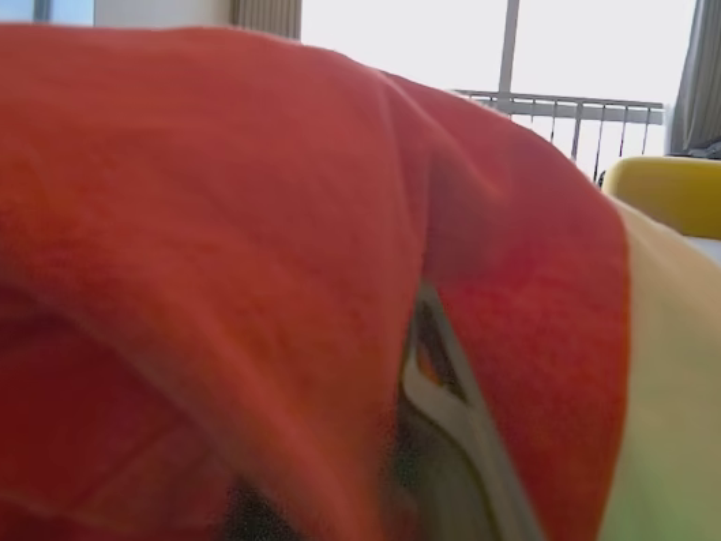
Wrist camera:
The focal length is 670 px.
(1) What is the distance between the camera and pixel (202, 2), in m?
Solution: Along the camera's viewing axis, pixel (202, 2) is 3.269 m out.
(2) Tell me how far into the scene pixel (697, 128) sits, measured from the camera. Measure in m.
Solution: Relative to the camera, pixel (697, 128) sits at a depth of 3.258 m.
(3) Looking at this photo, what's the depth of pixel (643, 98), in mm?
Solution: The camera sees pixel (643, 98) at a depth of 3471 mm.
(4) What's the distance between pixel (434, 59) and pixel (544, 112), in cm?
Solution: Straight-line distance, pixel (434, 59) to pixel (544, 112): 68.4 cm.
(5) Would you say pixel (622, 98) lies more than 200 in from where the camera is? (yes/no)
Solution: No.
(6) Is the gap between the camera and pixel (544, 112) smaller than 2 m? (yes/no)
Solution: No.
